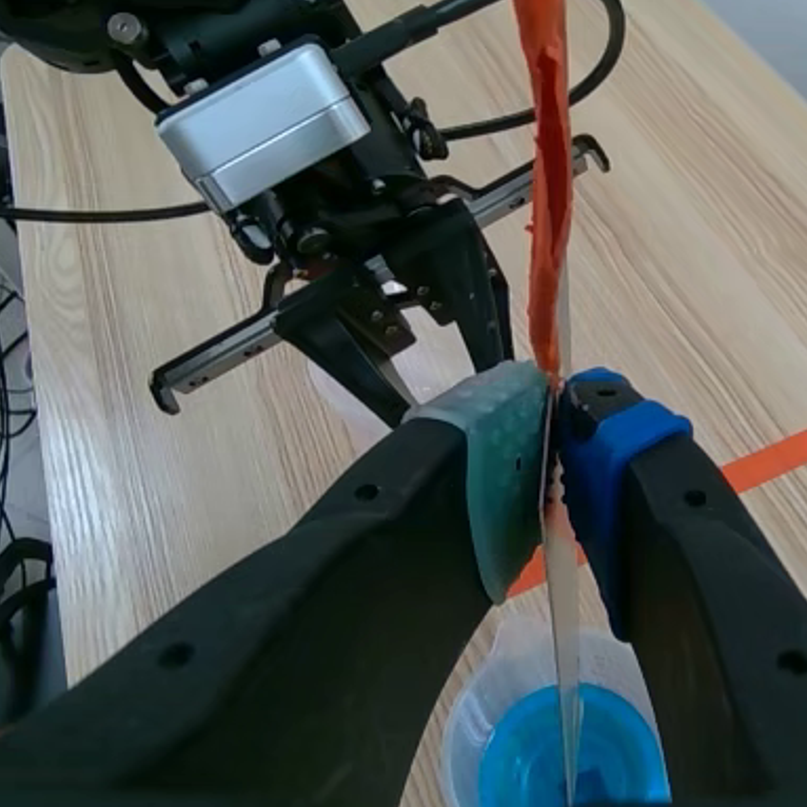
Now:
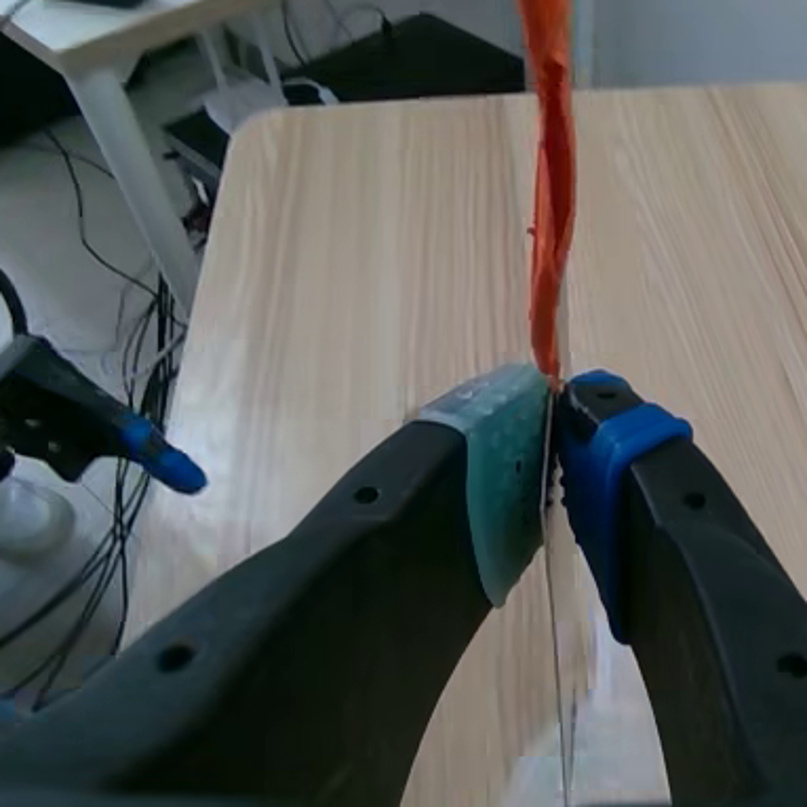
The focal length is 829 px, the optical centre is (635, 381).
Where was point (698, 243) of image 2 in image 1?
[415, 70]
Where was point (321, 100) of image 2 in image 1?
hidden
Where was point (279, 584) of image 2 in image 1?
on the gripper
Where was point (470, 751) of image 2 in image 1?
[307, 398]
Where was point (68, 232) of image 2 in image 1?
out of view
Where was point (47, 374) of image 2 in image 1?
out of view
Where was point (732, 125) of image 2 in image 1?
out of view
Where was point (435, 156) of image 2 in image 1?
hidden
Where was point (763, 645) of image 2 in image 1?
on the gripper
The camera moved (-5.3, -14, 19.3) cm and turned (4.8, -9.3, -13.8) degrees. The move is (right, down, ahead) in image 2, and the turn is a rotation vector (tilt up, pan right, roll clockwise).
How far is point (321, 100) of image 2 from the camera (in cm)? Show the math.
Same point in image 1: hidden, so can't triangulate
Depth by eye ≈ 109.3 cm
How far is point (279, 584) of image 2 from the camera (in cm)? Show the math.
Same point in image 1: it moves with the camera, so can't triangulate
Depth by eye ≈ 7.2 cm
